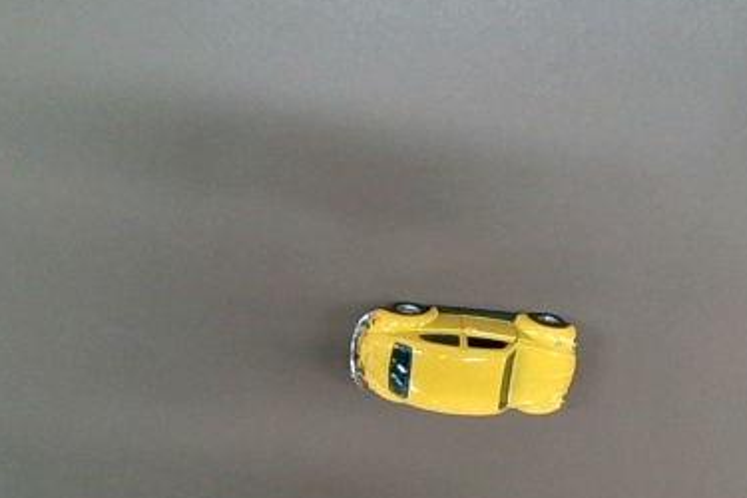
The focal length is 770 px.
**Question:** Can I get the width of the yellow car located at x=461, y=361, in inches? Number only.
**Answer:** 2.0

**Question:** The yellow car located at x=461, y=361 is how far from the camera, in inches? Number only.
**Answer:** 13.9

